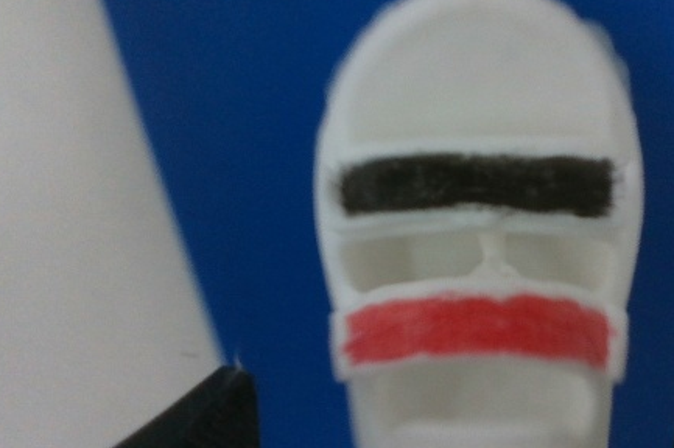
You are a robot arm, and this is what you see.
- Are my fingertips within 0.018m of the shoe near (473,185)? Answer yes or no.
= no
